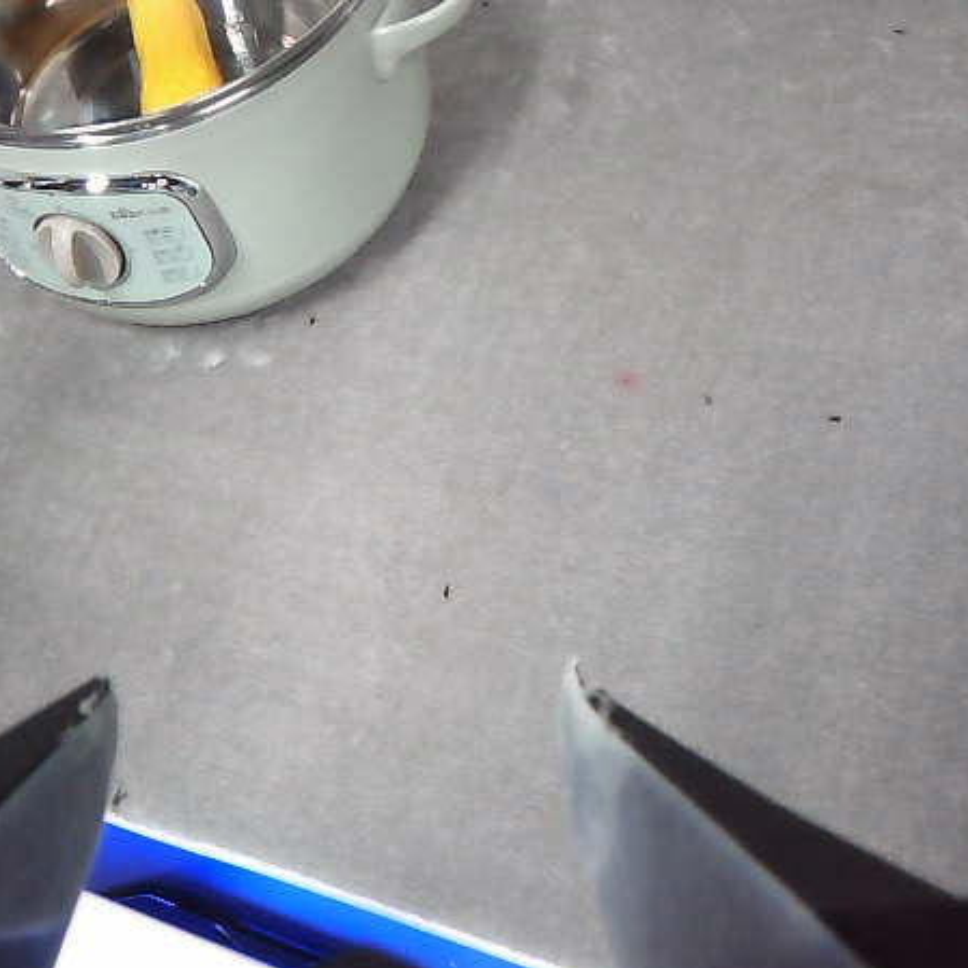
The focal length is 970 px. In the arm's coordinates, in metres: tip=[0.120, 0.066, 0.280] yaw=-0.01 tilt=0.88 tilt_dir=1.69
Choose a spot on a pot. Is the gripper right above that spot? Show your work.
Pot: pixel (175, 173)
Going straight down, the gripper lands at: (460, 943)
Offset right in the picture ~ -0.095 m
Offset up in the picture ~ 0.274 m
Picture right, in the arm's axes = (cos(yaw), sin(yaw)) = (cos(-0.01), sin(-0.01)) = (1.000, -0.010)
Picture up, in the arm's axes = (-sin(yaw), cos(yaw)) = (0.010, 1.000)
Move = offset right * picture right + offset up * picture up = -0.095 * (1.000, -0.010) + 0.274 * (0.010, 1.000) = (-0.092, 0.275) m
Target = tip + move = (0.120, 0.066) + (-0.092, 0.275) = (0.028, 0.341) m
Distance to move = sqrt((-0.092)**2 + 0.275**2) = 0.290 m
Lined up (within 0.02 m)? 0.290 >= 0.02, so no
